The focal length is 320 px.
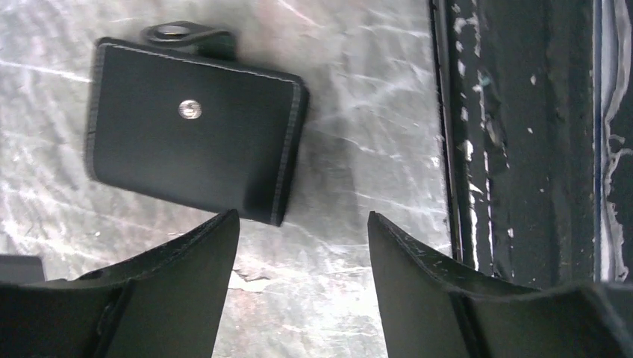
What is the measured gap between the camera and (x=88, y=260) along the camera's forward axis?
19.8cm

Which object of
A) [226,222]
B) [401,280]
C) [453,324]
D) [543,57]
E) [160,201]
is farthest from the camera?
[160,201]

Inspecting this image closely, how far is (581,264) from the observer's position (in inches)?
6.67

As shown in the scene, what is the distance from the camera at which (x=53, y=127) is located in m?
0.18

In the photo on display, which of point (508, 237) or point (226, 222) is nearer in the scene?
point (226, 222)

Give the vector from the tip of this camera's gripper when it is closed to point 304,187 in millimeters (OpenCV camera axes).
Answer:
(0, -14, 27)

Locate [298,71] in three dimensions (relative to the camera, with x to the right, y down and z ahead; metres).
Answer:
(-0.009, -0.056, 0.164)

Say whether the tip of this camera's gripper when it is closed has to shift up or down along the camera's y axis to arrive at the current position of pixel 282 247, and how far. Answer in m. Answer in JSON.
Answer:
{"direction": "down", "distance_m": 0.020}

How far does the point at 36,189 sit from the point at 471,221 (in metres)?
0.25

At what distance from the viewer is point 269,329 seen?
0.643 feet

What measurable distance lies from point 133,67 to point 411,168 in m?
0.15

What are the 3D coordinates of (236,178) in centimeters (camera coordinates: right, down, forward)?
(-3.9, -0.1, 15.8)

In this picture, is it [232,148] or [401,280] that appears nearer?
[401,280]

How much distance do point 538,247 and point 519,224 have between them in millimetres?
17

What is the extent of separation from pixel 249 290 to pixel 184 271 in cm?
11.1

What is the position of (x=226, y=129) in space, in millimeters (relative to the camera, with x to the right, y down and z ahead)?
(-43, -25, 155)

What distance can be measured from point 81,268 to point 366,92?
0.20 meters

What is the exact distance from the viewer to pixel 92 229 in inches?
7.61

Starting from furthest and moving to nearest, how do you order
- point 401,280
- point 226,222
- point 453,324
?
point 226,222
point 401,280
point 453,324

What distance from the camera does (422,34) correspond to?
15.5cm

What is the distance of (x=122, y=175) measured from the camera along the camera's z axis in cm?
16.4

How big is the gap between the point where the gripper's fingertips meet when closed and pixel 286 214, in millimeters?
32

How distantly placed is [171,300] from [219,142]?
3.55 inches

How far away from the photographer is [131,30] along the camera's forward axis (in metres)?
0.17

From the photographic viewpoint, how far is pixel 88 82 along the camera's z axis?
0.17 meters

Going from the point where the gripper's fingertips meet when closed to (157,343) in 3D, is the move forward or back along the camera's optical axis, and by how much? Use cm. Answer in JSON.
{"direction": "back", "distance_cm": 7.5}

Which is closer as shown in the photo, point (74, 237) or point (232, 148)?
point (232, 148)
